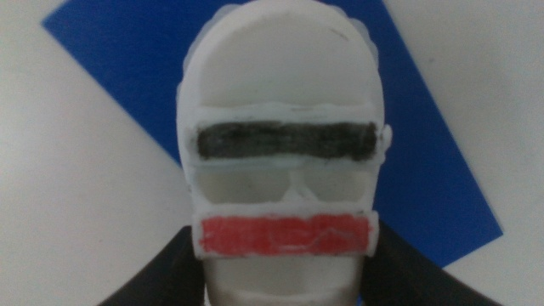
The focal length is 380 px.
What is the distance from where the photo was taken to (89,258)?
0.181 metres

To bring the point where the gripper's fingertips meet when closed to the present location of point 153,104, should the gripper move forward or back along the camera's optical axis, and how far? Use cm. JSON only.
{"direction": "forward", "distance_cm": 3.4}

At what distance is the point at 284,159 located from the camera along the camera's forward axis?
0.096 metres

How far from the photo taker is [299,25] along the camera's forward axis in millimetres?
95

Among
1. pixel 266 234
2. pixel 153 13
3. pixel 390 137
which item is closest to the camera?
pixel 266 234

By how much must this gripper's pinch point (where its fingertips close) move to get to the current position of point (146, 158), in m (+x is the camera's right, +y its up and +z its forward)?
(-0.057, 0.029, 0.046)

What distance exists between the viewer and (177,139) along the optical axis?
162mm

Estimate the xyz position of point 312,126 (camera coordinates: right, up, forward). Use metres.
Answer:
(0.010, 0.007, 0.095)

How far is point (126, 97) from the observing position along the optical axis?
5.94 inches

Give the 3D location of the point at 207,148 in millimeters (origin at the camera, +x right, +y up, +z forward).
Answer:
(-16, 1, 95)

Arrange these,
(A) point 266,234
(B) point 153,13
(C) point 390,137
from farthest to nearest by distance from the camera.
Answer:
1. (C) point 390,137
2. (B) point 153,13
3. (A) point 266,234

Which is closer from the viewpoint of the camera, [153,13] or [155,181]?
[153,13]

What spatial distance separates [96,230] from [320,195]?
0.120 m

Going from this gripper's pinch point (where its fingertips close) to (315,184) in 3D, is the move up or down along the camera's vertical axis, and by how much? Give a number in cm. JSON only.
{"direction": "up", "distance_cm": 2.3}

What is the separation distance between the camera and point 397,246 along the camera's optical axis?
98 mm

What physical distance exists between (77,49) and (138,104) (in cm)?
2.8

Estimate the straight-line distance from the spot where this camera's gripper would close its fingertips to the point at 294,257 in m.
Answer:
0.018

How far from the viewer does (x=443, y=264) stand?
204 mm

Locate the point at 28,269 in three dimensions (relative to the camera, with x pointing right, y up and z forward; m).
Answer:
(-0.113, -0.054, 0.179)

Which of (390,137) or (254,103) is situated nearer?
(254,103)

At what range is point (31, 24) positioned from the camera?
5.15 inches

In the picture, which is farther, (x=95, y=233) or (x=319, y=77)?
(x=95, y=233)

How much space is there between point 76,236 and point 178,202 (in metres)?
0.047

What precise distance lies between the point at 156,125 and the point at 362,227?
0.318 feet

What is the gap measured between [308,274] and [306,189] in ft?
0.079

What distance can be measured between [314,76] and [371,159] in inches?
1.02

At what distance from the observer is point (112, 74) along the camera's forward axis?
0.479ft
